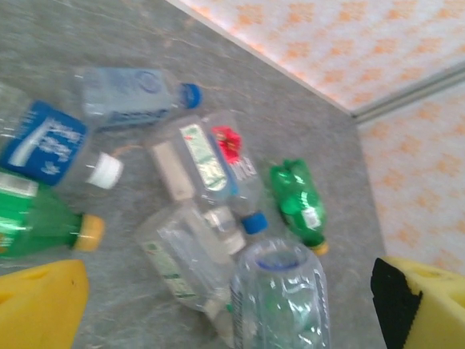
In the camera view, is neither 'the gripper is right of the white-capped bottle at (x=22, y=134)' nor 'the white-capped bottle at (x=22, y=134) is left of the gripper' false? Answer: yes
If the white-capped bottle at (x=22, y=134) slid into the green bottle at (x=297, y=197), which way would the green bottle at (x=297, y=197) get knocked from the camera's view, left or right? Answer: right
From the camera's view, which side of the green bottle at (x=297, y=197) should you push, right or left, to slide it toward the yellow cap at (x=93, y=225)? Answer: right
With y pointing up, when moving the mouse from the yellow cap at (x=93, y=225) to the white-capped bottle at (x=22, y=134), is the vertical offset positive or negative? Answer: positive
By the rule that equal-sized things look smaller with distance, which of two equal-sized objects at these positions would seem largest, the white-capped bottle at (x=22, y=134) or the green bottle at (x=297, y=197)? Answer: the white-capped bottle
